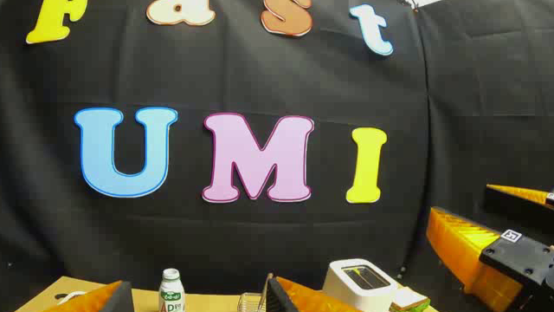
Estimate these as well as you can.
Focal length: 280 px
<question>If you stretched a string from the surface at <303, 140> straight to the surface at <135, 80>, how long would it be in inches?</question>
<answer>22.7 in</answer>
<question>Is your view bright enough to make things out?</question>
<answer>Yes, the scene is well lit and the main objects are easy to make out.</answer>
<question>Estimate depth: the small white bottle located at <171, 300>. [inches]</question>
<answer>20.5 in</answer>
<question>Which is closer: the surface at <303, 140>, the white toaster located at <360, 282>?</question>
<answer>The white toaster located at <360, 282></answer>
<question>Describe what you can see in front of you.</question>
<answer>A black cloth backdrop with big colorful letters stuck to it fills most of my view. Below it is a light brown surface with a small white and green bottle, a wire rack and a white appliance that looks like a toaster. Orange and black gripper fingers show along the bottom and at the right side.</answer>
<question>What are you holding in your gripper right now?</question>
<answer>Nothing that I can see.</answer>
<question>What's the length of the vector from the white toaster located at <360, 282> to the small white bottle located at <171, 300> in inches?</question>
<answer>17.3 in</answer>
